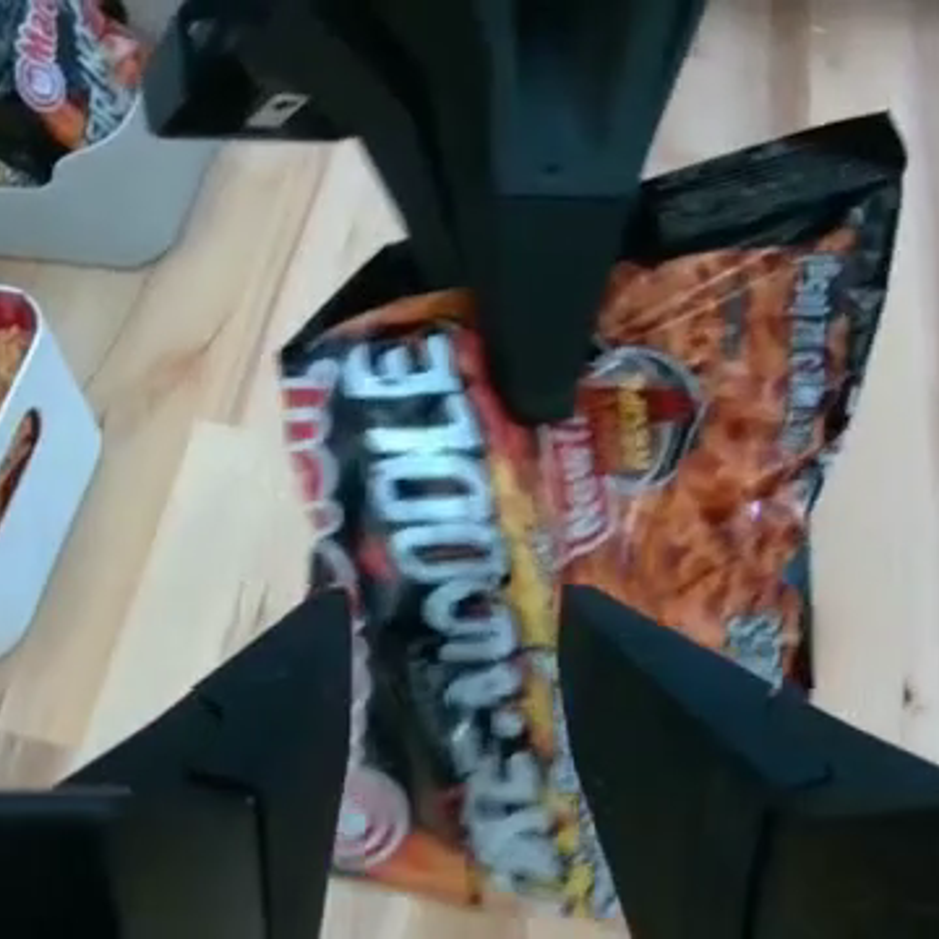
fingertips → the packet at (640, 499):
5 centimeters.
